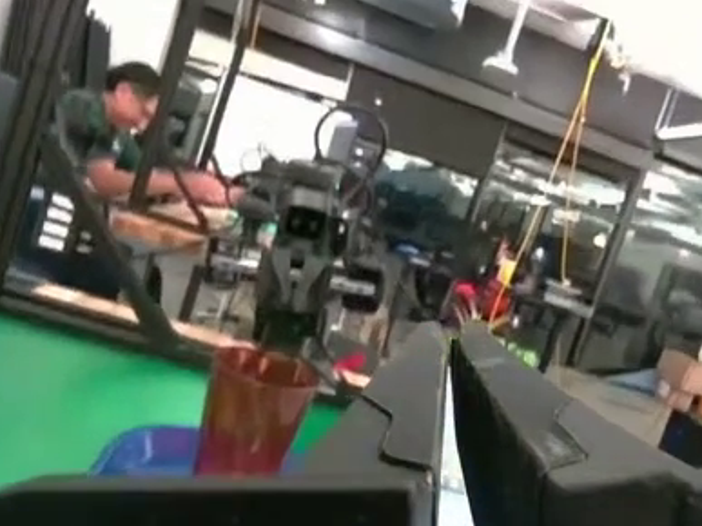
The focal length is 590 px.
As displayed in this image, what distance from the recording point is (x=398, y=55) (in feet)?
15.145

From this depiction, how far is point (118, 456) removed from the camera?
484 mm

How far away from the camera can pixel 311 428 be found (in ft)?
2.251

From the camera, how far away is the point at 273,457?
18.15 inches

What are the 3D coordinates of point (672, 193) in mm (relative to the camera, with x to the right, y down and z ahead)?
(2780, -605, 4853)

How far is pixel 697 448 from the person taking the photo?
339.0 centimetres

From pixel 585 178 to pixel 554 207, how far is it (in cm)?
35.9

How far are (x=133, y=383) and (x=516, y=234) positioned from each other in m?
4.449

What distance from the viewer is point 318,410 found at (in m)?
0.747

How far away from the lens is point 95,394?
609 millimetres

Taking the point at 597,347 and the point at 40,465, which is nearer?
the point at 40,465

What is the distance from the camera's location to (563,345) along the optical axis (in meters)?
4.891

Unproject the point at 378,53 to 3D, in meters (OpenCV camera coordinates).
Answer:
(0.223, -1.645, 4.610)

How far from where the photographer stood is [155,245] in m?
1.841

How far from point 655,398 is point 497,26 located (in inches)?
141.04

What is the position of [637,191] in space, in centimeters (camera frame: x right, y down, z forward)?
(244.8, -61.2, 481.7)

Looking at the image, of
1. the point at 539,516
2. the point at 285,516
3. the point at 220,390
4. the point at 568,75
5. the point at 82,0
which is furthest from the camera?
the point at 568,75

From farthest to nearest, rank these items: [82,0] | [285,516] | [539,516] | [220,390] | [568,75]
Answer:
[568,75]
[82,0]
[220,390]
[539,516]
[285,516]

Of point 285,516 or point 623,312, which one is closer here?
point 285,516

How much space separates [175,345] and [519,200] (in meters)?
4.364

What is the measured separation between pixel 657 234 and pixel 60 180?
5.110m

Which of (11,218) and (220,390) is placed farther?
(11,218)

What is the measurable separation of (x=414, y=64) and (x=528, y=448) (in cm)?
485.9
